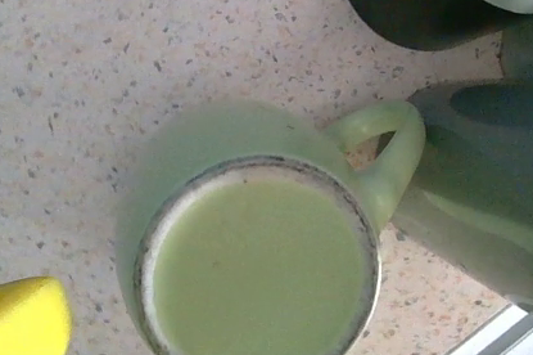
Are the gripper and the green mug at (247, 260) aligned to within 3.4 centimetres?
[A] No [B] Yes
B
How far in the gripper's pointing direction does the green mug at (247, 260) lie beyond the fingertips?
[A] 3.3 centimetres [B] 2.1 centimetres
B
